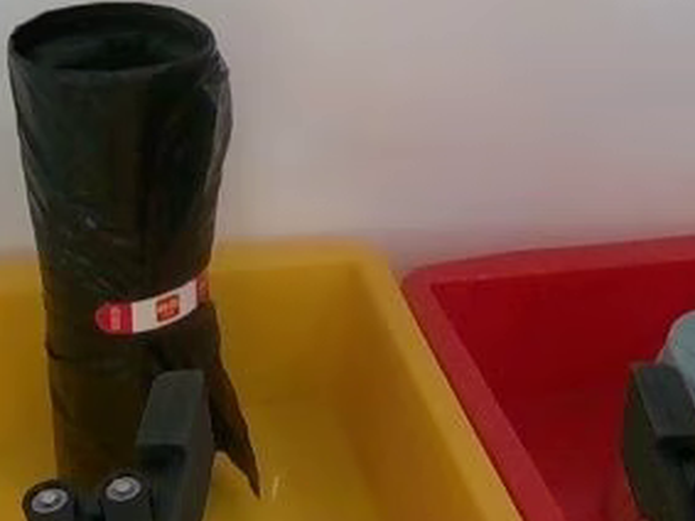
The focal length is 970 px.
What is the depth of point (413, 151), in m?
0.341
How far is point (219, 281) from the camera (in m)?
0.344
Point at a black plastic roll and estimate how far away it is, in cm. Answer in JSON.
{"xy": [119, 82], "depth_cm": 23.0}
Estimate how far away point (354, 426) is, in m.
0.375
